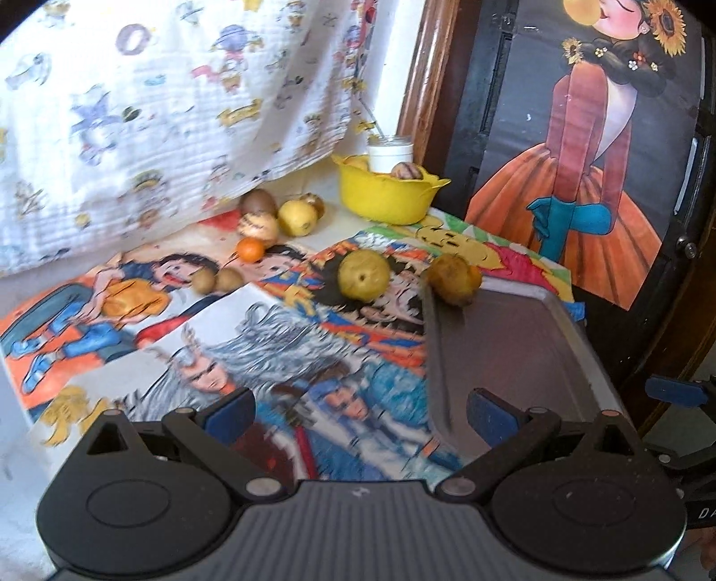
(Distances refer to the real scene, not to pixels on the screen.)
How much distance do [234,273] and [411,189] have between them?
32.8 cm

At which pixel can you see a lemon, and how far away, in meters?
[298, 218], 0.438 meters

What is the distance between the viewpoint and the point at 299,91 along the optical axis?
420 mm

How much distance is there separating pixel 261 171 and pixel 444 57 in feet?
1.55

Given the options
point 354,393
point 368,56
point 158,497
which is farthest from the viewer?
point 368,56

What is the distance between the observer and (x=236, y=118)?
0.32m

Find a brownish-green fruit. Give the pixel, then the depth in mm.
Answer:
(450, 279), 363 mm

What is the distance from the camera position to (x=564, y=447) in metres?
0.08

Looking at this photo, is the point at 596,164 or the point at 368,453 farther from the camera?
the point at 596,164

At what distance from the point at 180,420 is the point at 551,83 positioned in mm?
978

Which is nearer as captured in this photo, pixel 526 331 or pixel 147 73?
pixel 147 73

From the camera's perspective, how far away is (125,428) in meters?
0.07

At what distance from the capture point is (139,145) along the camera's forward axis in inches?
9.09

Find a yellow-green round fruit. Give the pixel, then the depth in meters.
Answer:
(364,274), 0.318 meters

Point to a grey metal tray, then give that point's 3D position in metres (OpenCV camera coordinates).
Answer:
[515, 349], at (0.162, 0.042, 0.321)

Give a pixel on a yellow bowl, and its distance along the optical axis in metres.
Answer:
[385,197], 0.522 metres

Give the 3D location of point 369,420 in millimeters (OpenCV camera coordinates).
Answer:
(6, 74, 213)

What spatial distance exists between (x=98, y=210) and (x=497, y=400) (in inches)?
13.22

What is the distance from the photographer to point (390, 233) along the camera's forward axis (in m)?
0.56

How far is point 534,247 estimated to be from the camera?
0.83 meters

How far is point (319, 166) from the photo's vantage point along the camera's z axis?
1.888ft

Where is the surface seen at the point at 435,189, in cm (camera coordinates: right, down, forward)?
(12.7, -20.6, 53.3)
